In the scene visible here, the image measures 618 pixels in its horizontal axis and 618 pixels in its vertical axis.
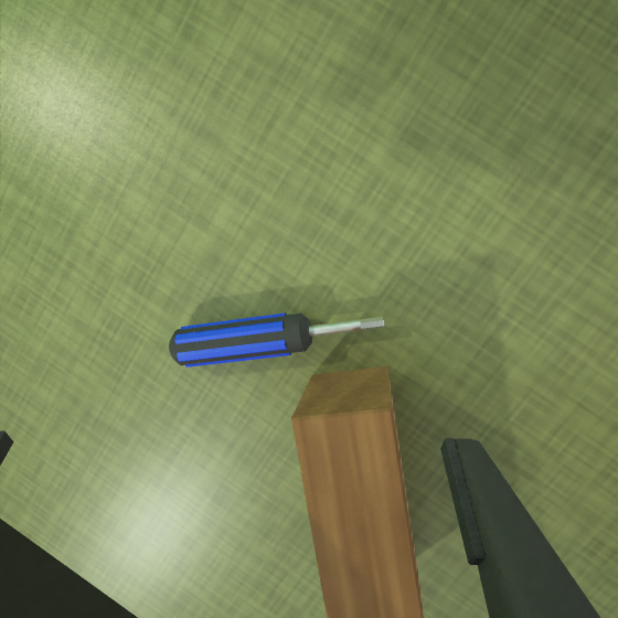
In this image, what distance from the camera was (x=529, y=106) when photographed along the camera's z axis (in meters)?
0.172

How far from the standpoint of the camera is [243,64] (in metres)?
0.186

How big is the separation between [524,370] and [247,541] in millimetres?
158

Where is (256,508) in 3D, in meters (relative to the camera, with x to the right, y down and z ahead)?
(-0.026, 0.100, 0.215)

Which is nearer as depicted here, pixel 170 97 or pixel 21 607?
pixel 170 97

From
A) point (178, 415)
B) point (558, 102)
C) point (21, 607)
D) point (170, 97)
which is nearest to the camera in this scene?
point (558, 102)

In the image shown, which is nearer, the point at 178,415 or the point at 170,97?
the point at 170,97

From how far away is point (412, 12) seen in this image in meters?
0.174

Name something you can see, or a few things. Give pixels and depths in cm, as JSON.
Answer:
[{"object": "block", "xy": [357, 496], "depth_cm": 14.9}, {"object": "screwdriver", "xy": [254, 338], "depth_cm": 18.4}]

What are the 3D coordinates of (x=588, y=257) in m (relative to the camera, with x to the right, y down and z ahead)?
(0.115, -0.021, 0.177)

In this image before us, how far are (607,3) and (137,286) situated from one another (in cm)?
22.7

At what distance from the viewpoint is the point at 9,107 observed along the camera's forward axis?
205mm

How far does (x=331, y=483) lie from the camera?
0.492ft

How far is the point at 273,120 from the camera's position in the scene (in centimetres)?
18.8

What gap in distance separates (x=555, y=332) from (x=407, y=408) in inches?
2.79

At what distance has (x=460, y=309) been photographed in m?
0.187

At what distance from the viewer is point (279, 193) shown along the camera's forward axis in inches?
7.54

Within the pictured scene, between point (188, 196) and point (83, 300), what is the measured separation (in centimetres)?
7.5
